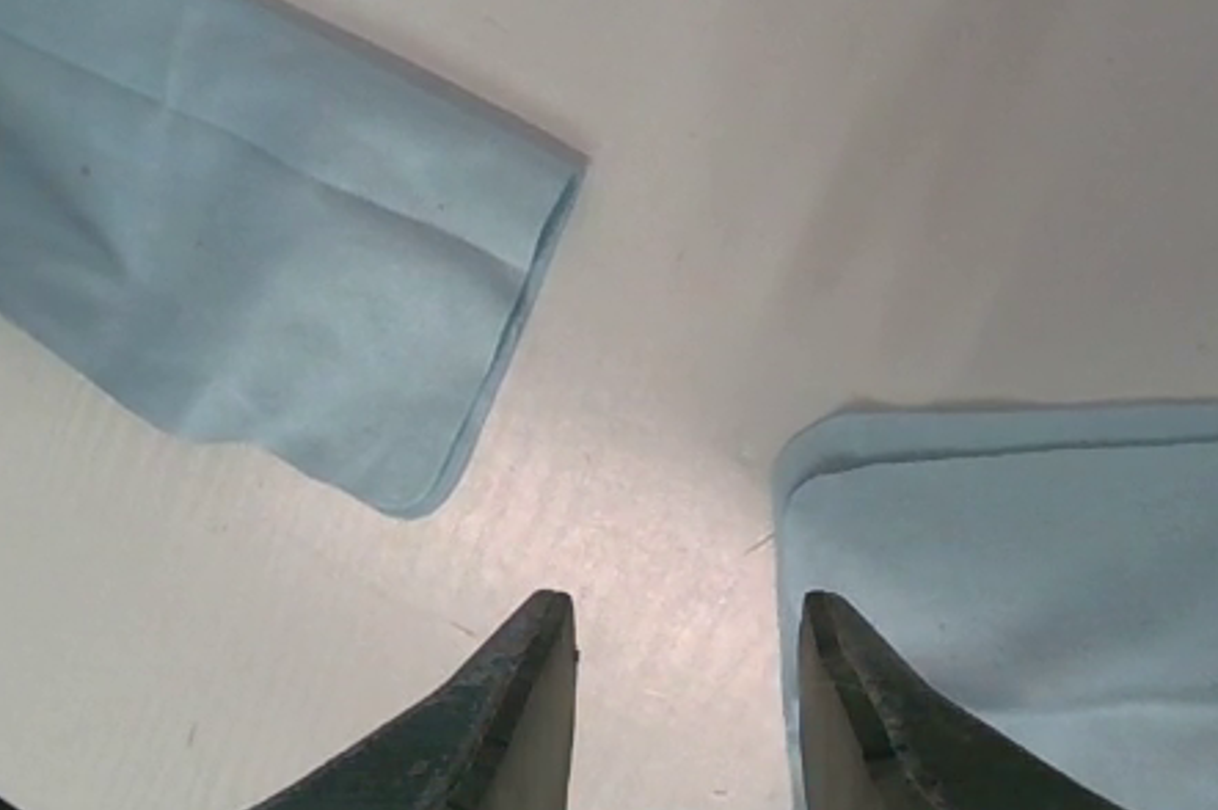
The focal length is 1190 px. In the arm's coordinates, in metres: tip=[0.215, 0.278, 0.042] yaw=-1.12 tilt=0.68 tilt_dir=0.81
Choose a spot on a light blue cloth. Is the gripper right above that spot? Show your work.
Light blue cloth: pixel (246, 213)
Going straight down, the gripper lands at: (748, 531)
Gap right in the picture: about -0.085 m
Gap up in the picture: about 0.047 m
Picture right, in the arm's axes = (cos(yaw), sin(yaw)) = (cos(-1.12), sin(-1.12)) = (0.436, -0.900)
Picture up, in the arm's axes = (-sin(yaw), cos(yaw)) = (0.900, 0.436)
Move = gap right * picture right + gap up * picture up = -0.085 * (0.436, -0.900) + 0.047 * (0.900, 0.436) = (0.005, 0.097) m
Target = tip + move = (0.215, 0.278) + (0.005, 0.097) = (0.220, 0.375) m
Length of the move = sqrt(0.005^2 + 0.097^2) = 0.097 m
Lined up (within 0.02 m)? 0.097 >= 0.02, so no
